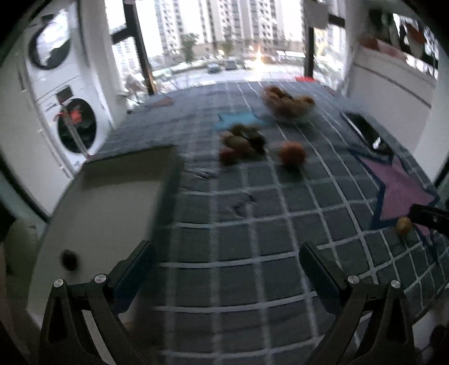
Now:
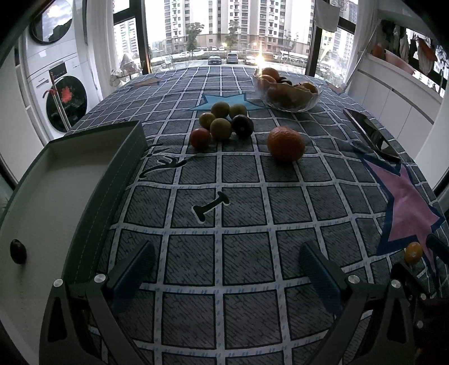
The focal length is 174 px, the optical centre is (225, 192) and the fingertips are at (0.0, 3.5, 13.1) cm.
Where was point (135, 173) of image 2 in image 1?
[179, 185]
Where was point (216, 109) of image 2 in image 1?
[234, 130]
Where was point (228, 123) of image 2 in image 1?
[245, 140]
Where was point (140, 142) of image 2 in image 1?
[178, 161]
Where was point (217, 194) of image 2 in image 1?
[245, 196]
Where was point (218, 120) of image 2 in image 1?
[236, 138]
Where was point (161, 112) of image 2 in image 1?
[184, 133]
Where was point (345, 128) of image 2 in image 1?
[340, 131]
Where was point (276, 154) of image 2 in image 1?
[285, 162]
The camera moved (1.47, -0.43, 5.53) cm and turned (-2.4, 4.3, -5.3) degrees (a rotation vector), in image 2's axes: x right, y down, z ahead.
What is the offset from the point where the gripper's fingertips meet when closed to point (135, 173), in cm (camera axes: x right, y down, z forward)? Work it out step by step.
Match in image 1: (179, 185)
Lens distortion: too large to triangulate
Depth ≈ 15.9 cm
Right of the camera ≈ -9.2 cm
Down from the camera ≈ -1.9 cm
Offset = (right, down, depth) − fingertips = (-9.2, -1.9, 15.9) − (0.0, 3.5, 13.1) = (-9.2, -5.4, 2.8) cm
Between the fingers? no
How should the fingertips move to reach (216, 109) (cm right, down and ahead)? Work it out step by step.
Match in image 1: (234, 130)
Lens distortion: too large to triangulate
Depth ≈ 21.7 cm
Right of the camera ≈ -1.3 cm
Down from the camera ≈ -11.1 cm
Offset = (right, down, depth) − fingertips = (-1.3, -11.1, 21.7) − (0.0, 3.5, 13.1) = (-1.3, -14.6, 8.6) cm
Between the fingers? no
